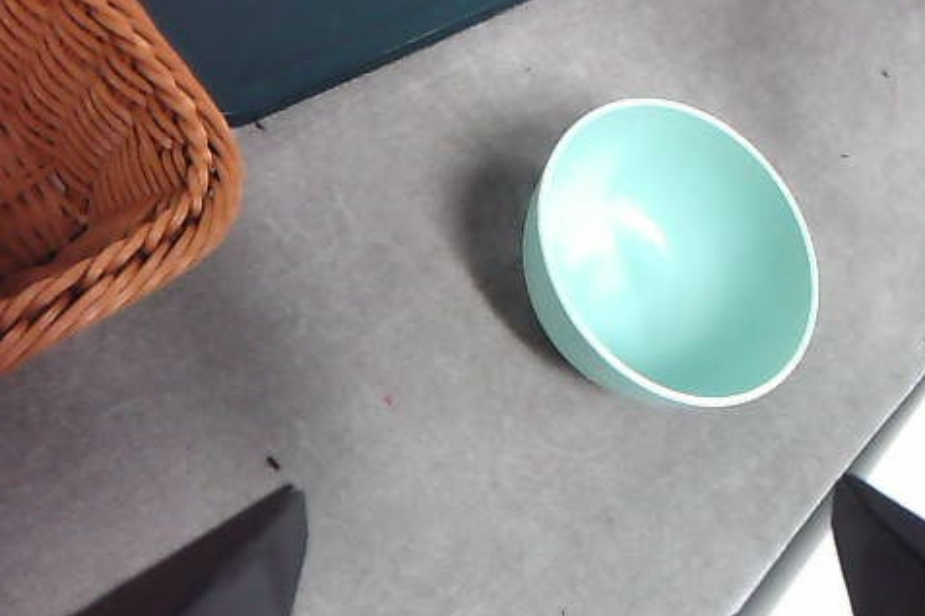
### Would the gripper still be short of the basket at x=90, y=171 after advancing 300mm in the direction it points?
no

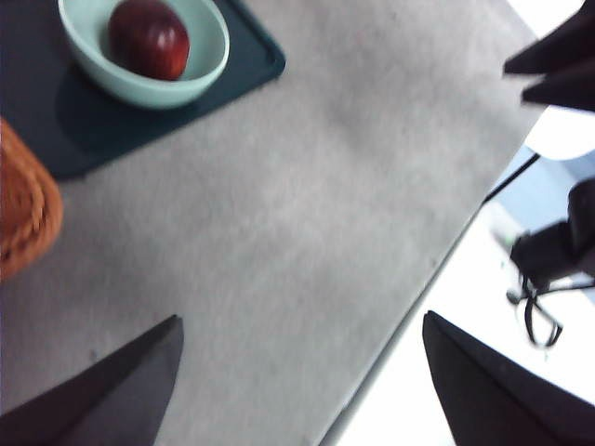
### Would the gripper still be short of the wicker basket at x=32, y=202 after advancing 200mm in the direction it points?
no

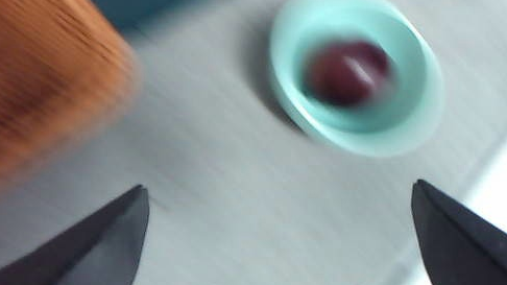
### Would the gripper still be short of the red apple at x=347, y=71 after advancing 100mm in the direction it points?
yes

